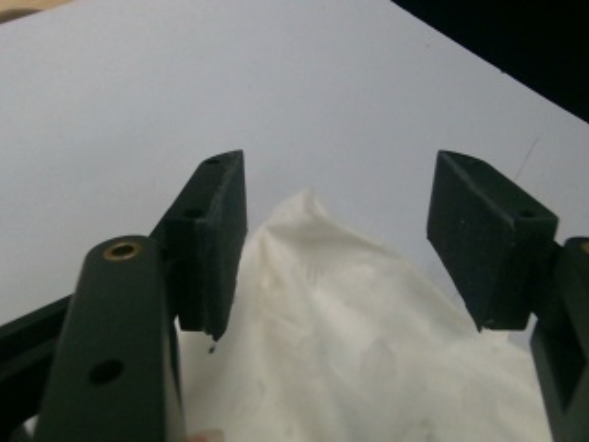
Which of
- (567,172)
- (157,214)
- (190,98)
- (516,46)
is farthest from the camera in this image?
(516,46)

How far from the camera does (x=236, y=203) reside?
0.106 metres

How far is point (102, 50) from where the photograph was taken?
24.8cm

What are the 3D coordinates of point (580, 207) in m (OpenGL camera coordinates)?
(0.194, 0.009, -0.260)

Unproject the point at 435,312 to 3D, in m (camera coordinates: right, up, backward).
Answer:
(0.068, -0.044, -0.190)

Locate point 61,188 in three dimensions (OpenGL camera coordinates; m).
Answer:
(-0.110, 0.015, -0.192)

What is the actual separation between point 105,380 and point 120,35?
0.858 feet

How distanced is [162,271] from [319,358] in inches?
4.19

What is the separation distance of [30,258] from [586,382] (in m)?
0.193

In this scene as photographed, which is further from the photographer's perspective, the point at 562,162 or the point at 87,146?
the point at 562,162

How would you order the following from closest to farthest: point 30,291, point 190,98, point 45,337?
point 45,337 < point 30,291 < point 190,98

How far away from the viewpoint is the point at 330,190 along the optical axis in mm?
223

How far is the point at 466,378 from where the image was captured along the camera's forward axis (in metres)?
0.175

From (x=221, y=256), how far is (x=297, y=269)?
0.326ft

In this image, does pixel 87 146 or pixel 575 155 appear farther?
pixel 575 155

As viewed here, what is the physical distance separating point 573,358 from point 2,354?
0.100 meters

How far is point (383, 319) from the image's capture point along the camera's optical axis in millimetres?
181

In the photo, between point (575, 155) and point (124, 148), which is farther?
point (575, 155)

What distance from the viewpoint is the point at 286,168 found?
22.6cm

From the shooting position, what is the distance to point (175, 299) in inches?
3.27

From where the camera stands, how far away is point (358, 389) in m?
0.162

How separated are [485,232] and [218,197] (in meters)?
0.060

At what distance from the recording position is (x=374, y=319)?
0.180 m
